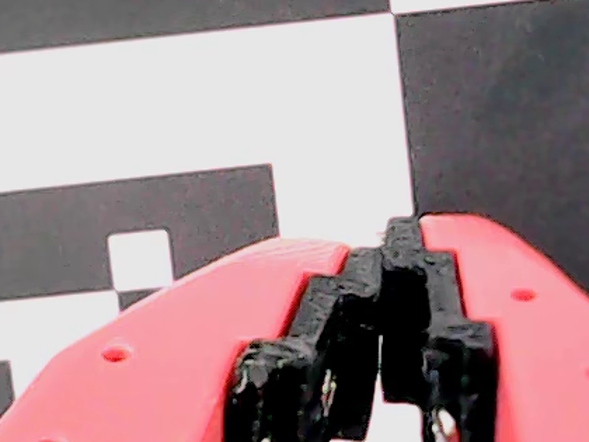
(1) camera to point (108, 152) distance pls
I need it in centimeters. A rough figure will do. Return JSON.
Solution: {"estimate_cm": 8}
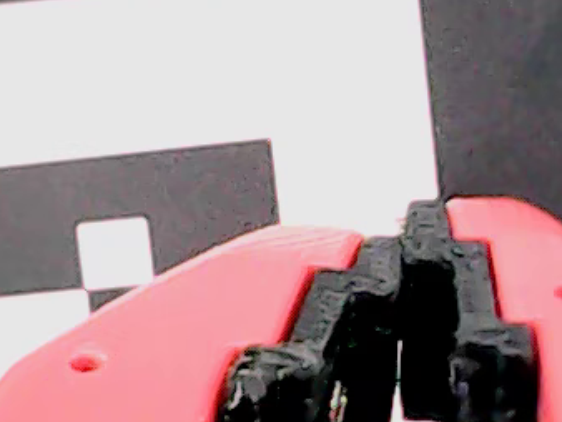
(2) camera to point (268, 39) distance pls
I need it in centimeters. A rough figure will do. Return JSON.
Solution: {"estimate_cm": 8}
